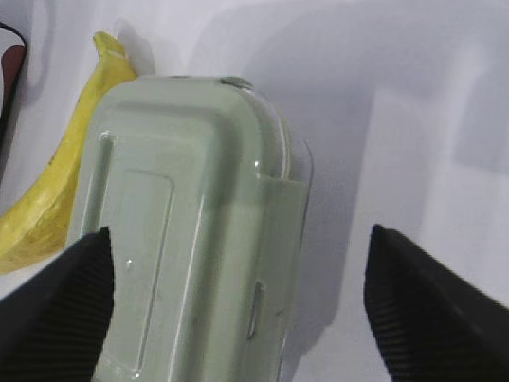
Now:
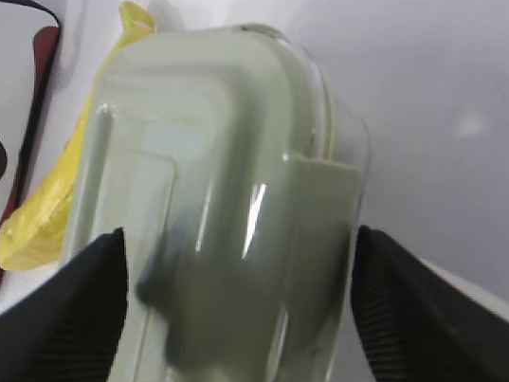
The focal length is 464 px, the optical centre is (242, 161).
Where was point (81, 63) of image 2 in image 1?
[51, 82]
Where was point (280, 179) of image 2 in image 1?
[254, 194]
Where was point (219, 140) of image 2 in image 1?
[208, 165]
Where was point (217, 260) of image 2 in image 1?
[209, 252]
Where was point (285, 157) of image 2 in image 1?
[258, 178]
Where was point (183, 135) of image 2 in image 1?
[177, 160]
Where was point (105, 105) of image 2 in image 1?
[106, 132]
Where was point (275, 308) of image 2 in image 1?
[252, 284]
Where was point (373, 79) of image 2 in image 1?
[315, 111]
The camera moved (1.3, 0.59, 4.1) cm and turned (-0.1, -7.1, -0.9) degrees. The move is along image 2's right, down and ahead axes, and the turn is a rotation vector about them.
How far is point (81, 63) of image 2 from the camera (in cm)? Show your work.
Same point in image 1: (51, 82)
Lens distortion: small
Corrected for the turn = (51, 82) rotated by (0.1, 7.1, 0.9) degrees = (116, 82)
Shift in x = 116 − 81 = 35 px
Pixels from centre = 116 − 242 = -126 px
Depth = (focal length × move right − pixels from centre × move ahead) ÷ shift = (464 × 1.3 − (-126) × 4.1) ÷ 35 = (603.2 − (-516.6)) ÷ 35 = 1119.8 ÷ 35 = 32.0 cm
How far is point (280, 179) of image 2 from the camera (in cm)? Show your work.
Same point in image 1: (254, 194)
Lens distortion: small
Corrected for the turn = (254, 194) rotated by (0.1, 7.1, 0.9) degrees = (311, 194)
Shift in x = 311 − 280 = 31 px
Pixels from centre = 311 − 242 = 69 px
Depth = (focal length × move right − pixels from centre × move ahead) ÷ shift = (464 × 1.3 − 69 × 4.1) ÷ 31 = (603.2 − 282.9) ÷ 31 = 320.3 ÷ 31 = 10.3 cm
